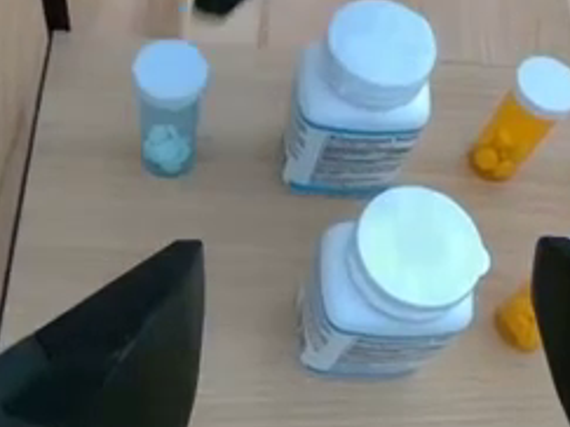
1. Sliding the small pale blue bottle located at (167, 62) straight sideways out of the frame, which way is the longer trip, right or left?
right
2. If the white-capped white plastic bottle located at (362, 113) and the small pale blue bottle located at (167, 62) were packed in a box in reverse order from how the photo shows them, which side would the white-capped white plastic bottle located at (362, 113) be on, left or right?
left
